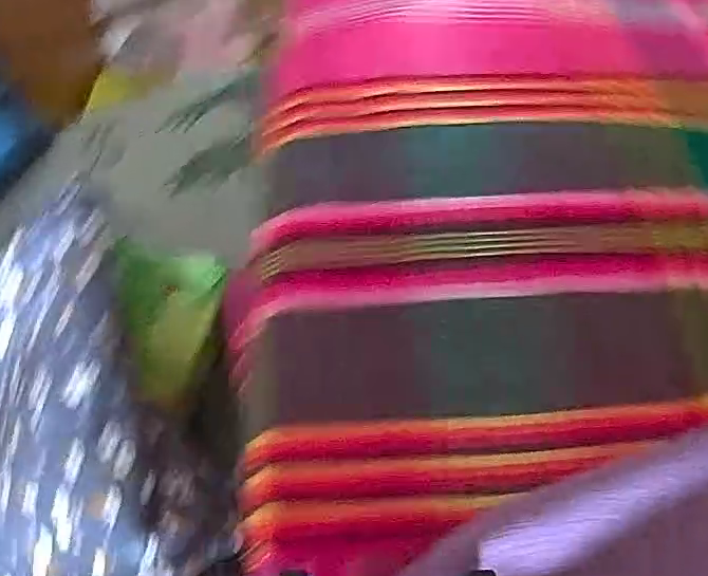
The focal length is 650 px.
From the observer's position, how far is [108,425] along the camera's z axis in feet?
0.77

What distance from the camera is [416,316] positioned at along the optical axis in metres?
0.18

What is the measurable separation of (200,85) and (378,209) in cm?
31.8

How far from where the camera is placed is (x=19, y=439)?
0.737 ft

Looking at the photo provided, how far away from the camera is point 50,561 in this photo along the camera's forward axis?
8.21 inches

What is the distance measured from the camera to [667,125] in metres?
0.22

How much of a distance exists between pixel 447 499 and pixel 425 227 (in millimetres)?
85

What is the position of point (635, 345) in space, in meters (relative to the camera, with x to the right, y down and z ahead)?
(0.078, 0.014, 0.171)

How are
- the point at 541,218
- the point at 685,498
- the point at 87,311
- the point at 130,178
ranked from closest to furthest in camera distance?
the point at 685,498 → the point at 541,218 → the point at 87,311 → the point at 130,178

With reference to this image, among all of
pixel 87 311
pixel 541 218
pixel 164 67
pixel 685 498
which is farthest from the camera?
pixel 164 67

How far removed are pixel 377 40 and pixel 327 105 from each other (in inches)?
1.85

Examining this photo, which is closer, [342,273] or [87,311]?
[342,273]

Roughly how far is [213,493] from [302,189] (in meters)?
0.13

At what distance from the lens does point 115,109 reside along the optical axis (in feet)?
1.57

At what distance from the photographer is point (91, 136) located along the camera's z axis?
18.17 inches

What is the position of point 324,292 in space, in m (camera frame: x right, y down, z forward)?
(-0.008, 0.001, 0.192)

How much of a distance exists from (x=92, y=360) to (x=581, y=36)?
9.46 inches

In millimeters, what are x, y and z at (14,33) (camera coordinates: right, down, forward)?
(-491, -394, 824)

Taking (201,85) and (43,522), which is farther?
(201,85)

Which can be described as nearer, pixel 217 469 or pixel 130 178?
pixel 217 469

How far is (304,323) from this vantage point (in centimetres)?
18.7

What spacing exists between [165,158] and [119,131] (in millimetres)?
63

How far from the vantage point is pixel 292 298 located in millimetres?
192
